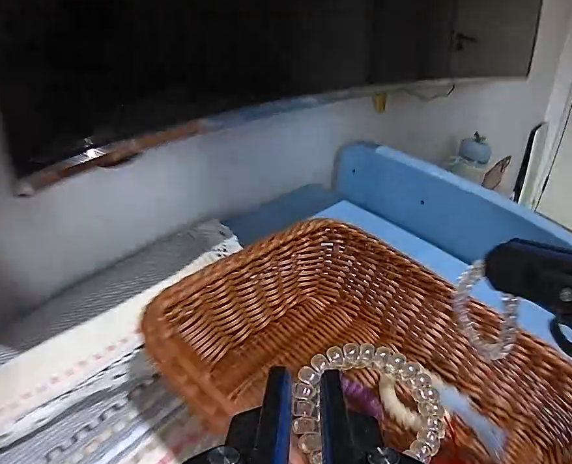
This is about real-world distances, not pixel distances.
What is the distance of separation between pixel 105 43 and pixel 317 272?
23.6 cm

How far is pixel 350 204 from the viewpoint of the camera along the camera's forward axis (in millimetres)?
483

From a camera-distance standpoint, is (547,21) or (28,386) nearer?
(28,386)

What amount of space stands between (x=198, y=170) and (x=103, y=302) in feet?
0.499

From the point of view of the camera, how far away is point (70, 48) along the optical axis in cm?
15.4

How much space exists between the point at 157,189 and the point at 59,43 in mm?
204

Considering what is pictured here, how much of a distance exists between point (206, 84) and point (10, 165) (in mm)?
118

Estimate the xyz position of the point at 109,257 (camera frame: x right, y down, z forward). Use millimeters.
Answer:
(-159, 20, 333)

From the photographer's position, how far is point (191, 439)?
0.744ft

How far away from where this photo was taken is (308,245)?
31.9 centimetres

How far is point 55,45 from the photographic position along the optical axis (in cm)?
14.8

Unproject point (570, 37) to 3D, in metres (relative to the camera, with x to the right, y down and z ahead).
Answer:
(1.429, -1.066, 1.498)

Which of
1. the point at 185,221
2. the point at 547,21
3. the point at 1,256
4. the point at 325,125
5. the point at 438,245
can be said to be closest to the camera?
the point at 1,256

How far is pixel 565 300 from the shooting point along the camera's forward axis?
0.104 metres

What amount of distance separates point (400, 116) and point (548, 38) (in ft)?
4.101

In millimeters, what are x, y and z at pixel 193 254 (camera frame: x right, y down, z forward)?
(-81, 18, 344)

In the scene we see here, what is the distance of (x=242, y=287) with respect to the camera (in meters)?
0.282

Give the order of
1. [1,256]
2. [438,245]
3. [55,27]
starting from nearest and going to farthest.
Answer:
[55,27], [1,256], [438,245]

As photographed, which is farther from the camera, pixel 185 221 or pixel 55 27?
pixel 185 221

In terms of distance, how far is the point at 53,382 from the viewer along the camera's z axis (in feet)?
0.760

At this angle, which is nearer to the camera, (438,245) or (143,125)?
(143,125)

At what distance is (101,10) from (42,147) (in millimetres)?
71

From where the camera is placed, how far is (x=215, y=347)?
0.271 meters
